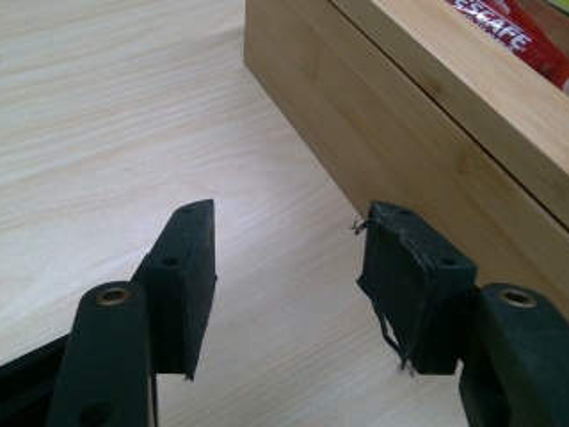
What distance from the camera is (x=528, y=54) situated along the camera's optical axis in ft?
0.441

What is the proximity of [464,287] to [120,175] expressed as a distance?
6.37 inches

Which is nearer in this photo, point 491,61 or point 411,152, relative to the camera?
point 491,61

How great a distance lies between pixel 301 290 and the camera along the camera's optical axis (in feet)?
0.542

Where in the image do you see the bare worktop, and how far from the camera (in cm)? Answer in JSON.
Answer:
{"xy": [45, 134], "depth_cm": 19.2}

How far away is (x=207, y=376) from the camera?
0.143m

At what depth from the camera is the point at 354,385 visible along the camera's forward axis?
0.149m

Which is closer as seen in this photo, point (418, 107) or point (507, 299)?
point (507, 299)

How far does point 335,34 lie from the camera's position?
153mm

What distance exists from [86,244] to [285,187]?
95mm

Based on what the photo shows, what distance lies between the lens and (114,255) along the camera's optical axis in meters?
0.163

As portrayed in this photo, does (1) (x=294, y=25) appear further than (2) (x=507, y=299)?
Yes

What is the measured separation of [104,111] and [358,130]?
0.449 feet

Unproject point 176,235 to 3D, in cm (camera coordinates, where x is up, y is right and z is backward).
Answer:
(-0.5, -2.3, -8.2)

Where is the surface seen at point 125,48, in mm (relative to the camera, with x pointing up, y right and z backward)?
(101, -98, -231)

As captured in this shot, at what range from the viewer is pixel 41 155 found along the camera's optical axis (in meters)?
0.185

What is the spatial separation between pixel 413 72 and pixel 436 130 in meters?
0.020

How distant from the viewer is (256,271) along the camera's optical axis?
0.548ft
